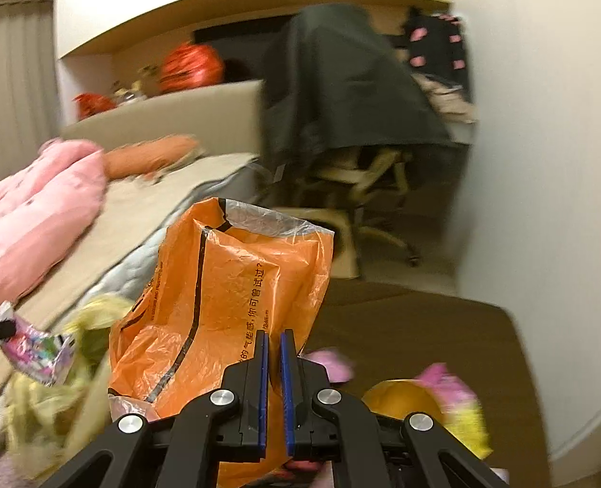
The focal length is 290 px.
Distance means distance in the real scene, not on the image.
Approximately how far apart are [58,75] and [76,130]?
0.519 metres

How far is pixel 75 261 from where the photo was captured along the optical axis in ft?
1.723

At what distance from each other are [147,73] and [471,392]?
7.966 ft

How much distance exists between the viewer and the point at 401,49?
1.205 metres

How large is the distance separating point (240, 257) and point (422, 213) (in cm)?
173.4

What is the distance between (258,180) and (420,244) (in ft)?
3.051

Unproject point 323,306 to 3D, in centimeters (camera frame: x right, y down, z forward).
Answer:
(3.4, 9.0, 42.0)

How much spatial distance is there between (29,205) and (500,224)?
4.533ft

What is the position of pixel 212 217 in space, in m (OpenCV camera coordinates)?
(-0.049, -0.015, 0.160)

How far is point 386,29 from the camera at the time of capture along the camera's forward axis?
127.9 cm

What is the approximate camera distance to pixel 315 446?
6.1 centimetres

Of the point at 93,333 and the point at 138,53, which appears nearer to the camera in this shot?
the point at 93,333

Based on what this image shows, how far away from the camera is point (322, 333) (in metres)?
0.378

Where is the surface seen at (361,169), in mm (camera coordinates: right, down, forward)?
(233, -282, 1077)

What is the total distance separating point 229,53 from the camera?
1.601 m

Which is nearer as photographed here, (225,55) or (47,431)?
(47,431)

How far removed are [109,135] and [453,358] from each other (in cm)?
185.0

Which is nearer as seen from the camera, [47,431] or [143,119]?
[47,431]

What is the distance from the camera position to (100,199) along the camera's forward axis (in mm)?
829

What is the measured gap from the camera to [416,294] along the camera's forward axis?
1.474 feet

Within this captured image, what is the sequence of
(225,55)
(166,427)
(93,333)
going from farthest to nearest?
(225,55), (93,333), (166,427)

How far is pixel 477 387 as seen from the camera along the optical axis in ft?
0.990

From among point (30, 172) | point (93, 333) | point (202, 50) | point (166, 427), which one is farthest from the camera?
point (202, 50)
